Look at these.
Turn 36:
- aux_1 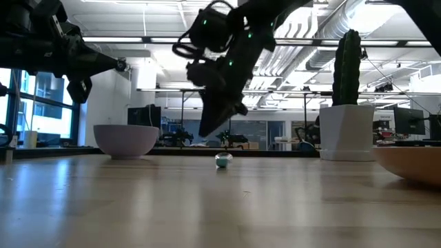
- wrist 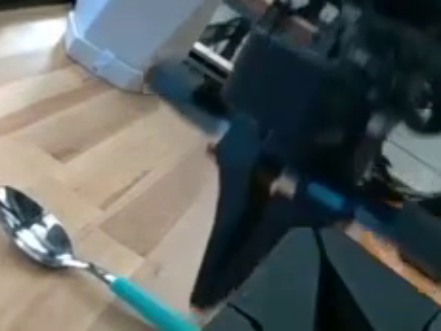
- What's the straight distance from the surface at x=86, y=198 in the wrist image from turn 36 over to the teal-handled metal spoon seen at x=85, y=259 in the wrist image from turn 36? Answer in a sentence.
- Going straight from the surface at x=86, y=198 in the wrist image from turn 36 to the teal-handled metal spoon seen at x=85, y=259 in the wrist image from turn 36 covers 6.7 cm.
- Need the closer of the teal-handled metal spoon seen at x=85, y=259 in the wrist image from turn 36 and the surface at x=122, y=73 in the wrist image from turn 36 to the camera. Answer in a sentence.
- Of the teal-handled metal spoon seen at x=85, y=259 in the wrist image from turn 36 and the surface at x=122, y=73 in the wrist image from turn 36, the one in front from the camera's view is the teal-handled metal spoon seen at x=85, y=259 in the wrist image from turn 36.
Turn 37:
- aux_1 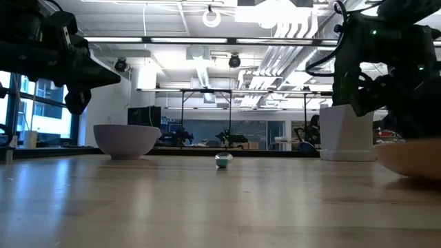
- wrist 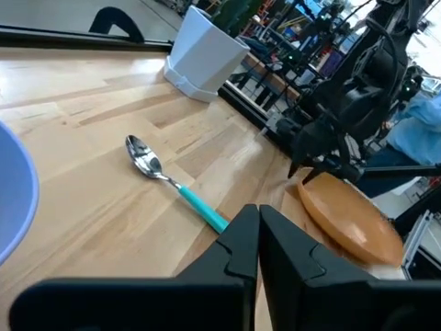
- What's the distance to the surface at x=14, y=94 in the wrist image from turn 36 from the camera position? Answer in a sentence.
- The distance between the lens and the surface at x=14, y=94 in the wrist image from turn 36 is 51.8 cm.
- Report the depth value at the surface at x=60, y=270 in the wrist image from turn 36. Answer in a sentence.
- Looking through the camera, the surface at x=60, y=270 in the wrist image from turn 36 is about 37.0 cm away.
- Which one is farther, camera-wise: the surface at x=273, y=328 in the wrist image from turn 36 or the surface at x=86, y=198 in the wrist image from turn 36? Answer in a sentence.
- Of the surface at x=273, y=328 in the wrist image from turn 36 and the surface at x=86, y=198 in the wrist image from turn 36, the one sitting further away is the surface at x=86, y=198 in the wrist image from turn 36.
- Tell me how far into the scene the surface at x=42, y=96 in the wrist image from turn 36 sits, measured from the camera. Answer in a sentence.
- The distance between the lens and the surface at x=42, y=96 in the wrist image from turn 36 is 54.2 cm.
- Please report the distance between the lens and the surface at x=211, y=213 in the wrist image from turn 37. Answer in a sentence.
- The camera sees the surface at x=211, y=213 in the wrist image from turn 37 at a depth of 35.3 cm.
